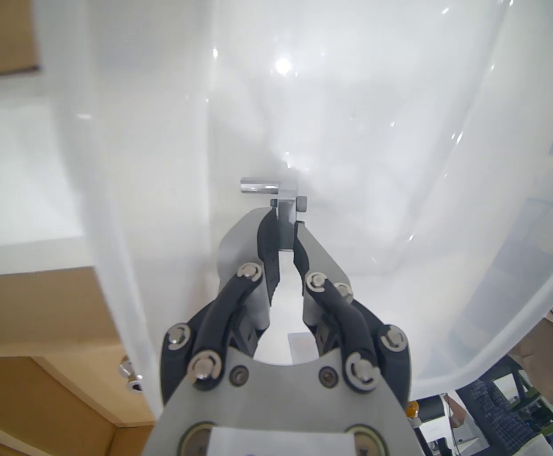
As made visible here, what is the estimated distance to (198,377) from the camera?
0.058m

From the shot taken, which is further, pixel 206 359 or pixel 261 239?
pixel 261 239

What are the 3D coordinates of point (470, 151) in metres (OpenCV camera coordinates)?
(0.158, -0.063, 0.164)

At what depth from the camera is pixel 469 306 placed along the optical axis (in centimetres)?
27.6

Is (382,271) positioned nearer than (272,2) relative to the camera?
No

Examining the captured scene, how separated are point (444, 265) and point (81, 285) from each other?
350mm

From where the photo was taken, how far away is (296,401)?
0.177 feet

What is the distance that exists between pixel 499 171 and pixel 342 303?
22.2cm

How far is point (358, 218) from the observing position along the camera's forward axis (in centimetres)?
18.0

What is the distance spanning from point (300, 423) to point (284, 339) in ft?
0.656

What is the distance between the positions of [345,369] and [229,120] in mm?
134

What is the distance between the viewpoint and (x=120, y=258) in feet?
0.476

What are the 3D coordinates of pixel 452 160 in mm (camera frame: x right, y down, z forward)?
(142, -54, 165)

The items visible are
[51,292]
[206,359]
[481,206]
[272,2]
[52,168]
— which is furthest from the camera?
[481,206]

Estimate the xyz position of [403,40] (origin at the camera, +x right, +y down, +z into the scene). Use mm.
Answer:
(75, -112, 118)

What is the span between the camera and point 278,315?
213 millimetres

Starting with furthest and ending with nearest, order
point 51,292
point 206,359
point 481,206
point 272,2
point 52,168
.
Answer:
1. point 481,206
2. point 51,292
3. point 52,168
4. point 272,2
5. point 206,359

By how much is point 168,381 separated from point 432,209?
22.1 cm

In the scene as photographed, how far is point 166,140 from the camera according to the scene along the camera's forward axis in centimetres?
12.6

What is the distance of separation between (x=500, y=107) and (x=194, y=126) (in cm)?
22.9

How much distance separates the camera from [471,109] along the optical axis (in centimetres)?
14.6

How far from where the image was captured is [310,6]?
0.104 m

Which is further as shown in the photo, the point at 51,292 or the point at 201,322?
the point at 51,292
